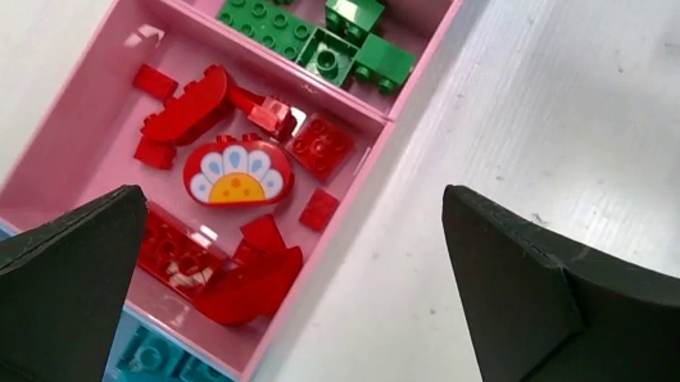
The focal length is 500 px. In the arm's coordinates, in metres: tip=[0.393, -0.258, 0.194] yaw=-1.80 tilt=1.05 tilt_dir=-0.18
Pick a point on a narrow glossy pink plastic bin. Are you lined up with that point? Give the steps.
Narrow glossy pink plastic bin: pixel (78, 159)
Spot straight below the gripper: (327, 209)
Gap right in the picture ≈ -0.154 m
Gap up in the picture ≈ 0.033 m
Picture right, in the arm's axes = (cos(yaw), sin(yaw)) = (cos(-1.80), sin(-1.80)) = (-0.227, -0.974)
Picture up, in the arm's axes = (-sin(yaw), cos(yaw)) = (0.974, -0.227)
Move = gap right × picture right + gap up × picture up = -0.154 × (-0.227, -0.974) + 0.033 × (0.974, -0.227) = (0.067, 0.143) m
New position = tip + move = (0.393, -0.258) + (0.067, 0.143) = (0.460, -0.115) m
Length of the move = √(0.067² + 0.143²) = 0.158 m
Lined up (within 0.02 m)? 0.158 ≥ 0.02, so no
